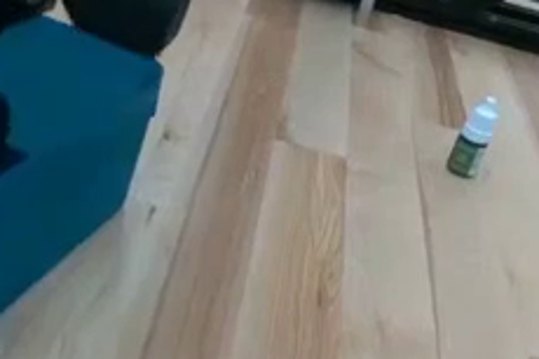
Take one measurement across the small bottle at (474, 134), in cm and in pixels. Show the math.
Physical size ≈ 4.8 cm
Endpoints: (460, 174), (489, 97)
Size in pixels = √((489 − 460)² + (174 − 97)²) = 82 px
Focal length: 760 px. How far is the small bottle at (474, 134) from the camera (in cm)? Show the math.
Depth = focal length × physical size ÷ size in pixels = 760 × 4.8 ÷ 82 = 44.5 cm
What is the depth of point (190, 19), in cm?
56.2
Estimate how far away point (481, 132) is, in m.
0.457
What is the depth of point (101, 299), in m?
0.305
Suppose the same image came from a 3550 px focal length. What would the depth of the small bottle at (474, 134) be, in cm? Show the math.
Depth = focal length × physical size ÷ size in pixels = 3550 × 4.8 ÷ 82 = 207.8 cm
